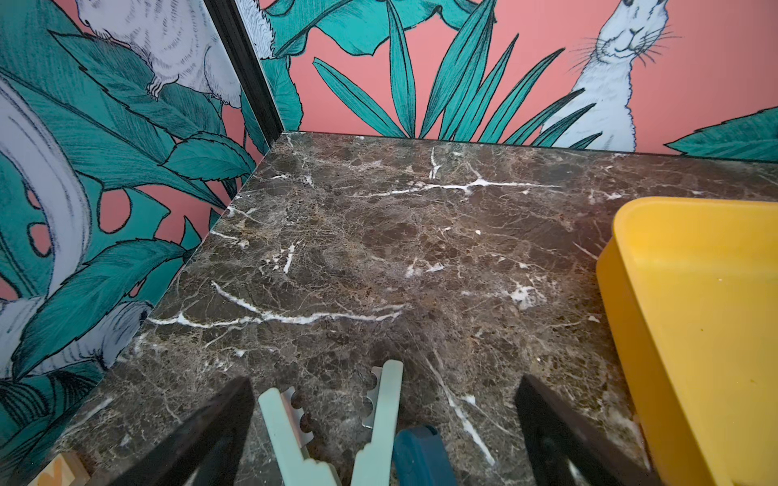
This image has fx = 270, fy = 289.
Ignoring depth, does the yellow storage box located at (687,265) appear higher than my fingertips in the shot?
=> yes
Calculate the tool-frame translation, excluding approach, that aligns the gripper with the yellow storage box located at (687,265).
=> 30.8 cm to the right / 6.2 cm down
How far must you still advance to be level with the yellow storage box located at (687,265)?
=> 17.0 cm
